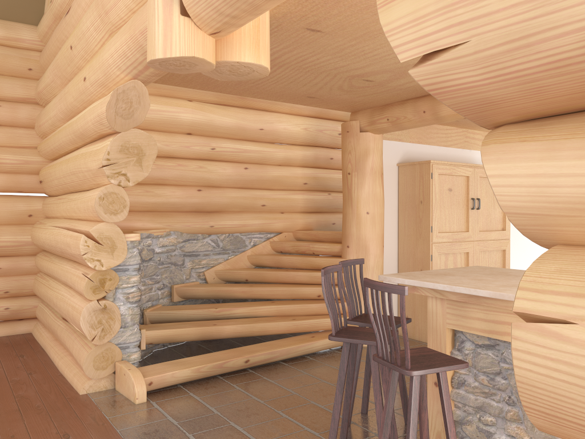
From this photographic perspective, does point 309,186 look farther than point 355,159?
Yes

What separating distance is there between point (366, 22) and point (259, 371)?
3.69m

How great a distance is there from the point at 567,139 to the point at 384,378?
9.22 ft

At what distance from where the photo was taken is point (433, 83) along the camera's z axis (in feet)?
4.40

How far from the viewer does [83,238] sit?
472cm

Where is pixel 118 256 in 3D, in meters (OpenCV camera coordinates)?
(-1.68, 0.36, 4.90)

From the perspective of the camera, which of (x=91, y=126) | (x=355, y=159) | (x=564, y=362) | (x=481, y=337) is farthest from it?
(x=355, y=159)

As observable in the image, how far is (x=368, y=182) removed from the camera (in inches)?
258

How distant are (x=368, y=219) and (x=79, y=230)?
3.46 meters

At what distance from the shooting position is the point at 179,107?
255 inches

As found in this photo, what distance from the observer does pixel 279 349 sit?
18.5 ft

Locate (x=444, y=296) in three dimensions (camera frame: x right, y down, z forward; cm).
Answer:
(100, 51, 333)

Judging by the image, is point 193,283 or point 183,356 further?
point 193,283

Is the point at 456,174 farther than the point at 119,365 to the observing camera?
Yes

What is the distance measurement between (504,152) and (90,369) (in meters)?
4.56

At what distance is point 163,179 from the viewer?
644 centimetres

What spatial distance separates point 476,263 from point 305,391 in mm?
3537

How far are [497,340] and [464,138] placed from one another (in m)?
5.41

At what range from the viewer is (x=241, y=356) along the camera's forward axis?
17.5ft

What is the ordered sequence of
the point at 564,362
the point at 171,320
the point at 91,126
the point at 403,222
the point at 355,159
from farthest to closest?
the point at 403,222
the point at 355,159
the point at 171,320
the point at 91,126
the point at 564,362

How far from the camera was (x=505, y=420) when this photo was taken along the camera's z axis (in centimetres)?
311

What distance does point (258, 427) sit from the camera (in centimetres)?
404

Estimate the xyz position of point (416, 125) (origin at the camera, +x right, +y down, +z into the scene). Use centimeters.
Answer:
(144, -110, 592)
